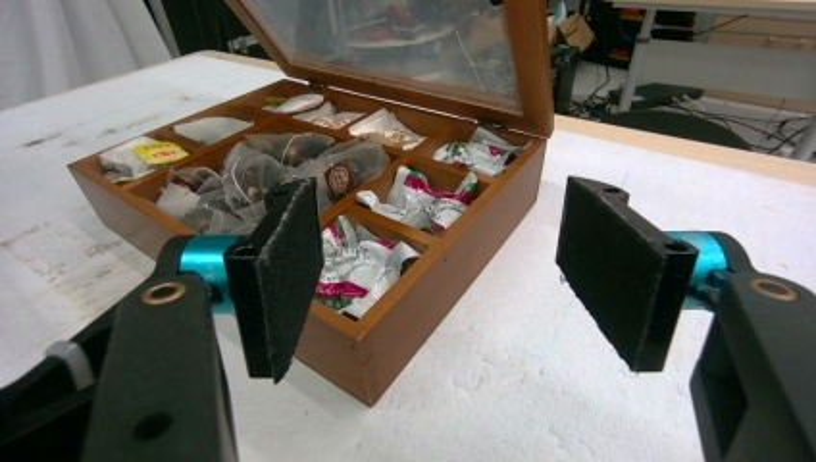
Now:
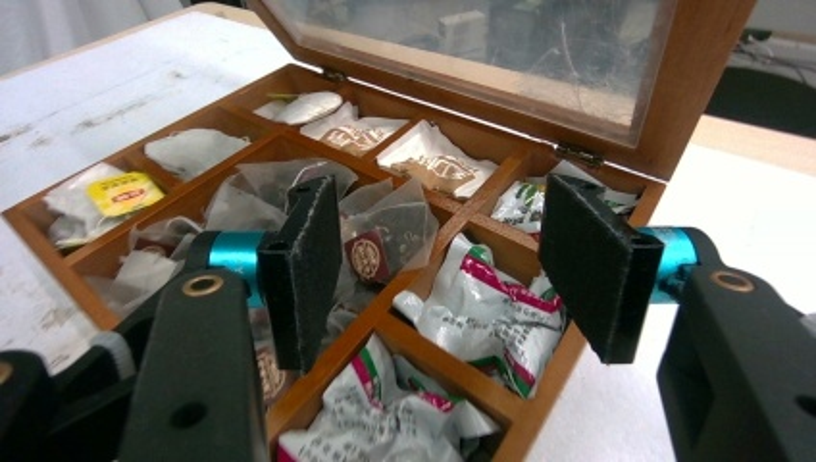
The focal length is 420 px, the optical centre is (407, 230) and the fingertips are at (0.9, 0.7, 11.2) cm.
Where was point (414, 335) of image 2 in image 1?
[370, 213]
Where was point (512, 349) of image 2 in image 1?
[434, 217]
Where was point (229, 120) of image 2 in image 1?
[238, 112]
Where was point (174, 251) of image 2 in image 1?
[198, 189]
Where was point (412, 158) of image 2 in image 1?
[374, 131]
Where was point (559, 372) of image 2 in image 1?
[461, 224]
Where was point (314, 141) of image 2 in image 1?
[303, 122]
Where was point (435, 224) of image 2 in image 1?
[388, 160]
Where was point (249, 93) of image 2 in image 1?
[251, 97]
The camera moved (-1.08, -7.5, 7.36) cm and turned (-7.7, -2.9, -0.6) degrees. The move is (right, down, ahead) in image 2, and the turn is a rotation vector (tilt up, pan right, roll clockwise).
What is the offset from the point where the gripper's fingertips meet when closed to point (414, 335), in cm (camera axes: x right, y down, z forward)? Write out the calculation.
Match in image 1: (370, 213)
Lens distortion: small
With the camera's turn undone = (370, 213) rotated by (7.7, 2.9, 0.6) degrees = (391, 156)
Parallax in y = 156 - 335 = -179 px
Pixels from centre = 156 - 230 = -74 px
Depth = (focal length * move down - pixels from centre * move ahead) / parallax = (420 * (-7.5) - (-74) * 7.36) / (-179) = (-3150 - (-544.64)) / (-179) = -2605.36 / (-179) = 14.6 cm
Right of the camera = (x - centre x) * depth / focal length = (414 - 407) * 14.6 / 420 = 0.2 cm
Down from the camera = (y - centre y) * depth / focal length = (335 - 230) * 14.6 / 420 = 3.6 cm
Offset = (right, down, depth) - fingertips = (0.2, 3.6, 14.6) - (0.9, 0.7, 11.2) = (-0.7, 2.9, 3.4) cm
Between the fingers? no
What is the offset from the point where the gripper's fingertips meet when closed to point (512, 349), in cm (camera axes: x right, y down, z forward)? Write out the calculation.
Match in image 1: (434, 217)
Lens distortion: small
With the camera's turn undone = (434, 217) rotated by (7.7, 2.9, 0.6) degrees = (456, 160)
Parallax in y = 160 - 349 = -189 px
Pixels from centre = 160 - 230 = -70 px
Depth = (focal length * move down - pixels from centre * move ahead) / parallax = (420 * (-7.5) - (-70) * 7.36) / (-189) = (-3150 - (-515.2)) / (-189) = -2634.8 / (-189) = 13.9 cm
Right of the camera = (x - centre x) * depth / focal length = (512 - 407) * 13.9 / 420 = 3.5 cm
Down from the camera = (y - centre y) * depth / focal length = (349 - 230) * 13.9 / 420 = 3.9 cm
Offset = (right, down, depth) - fingertips = (3.5, 3.9, 13.9) - (0.9, 0.7, 11.2) = (2.6, 3.2, 2.7) cm
Between the fingers? no
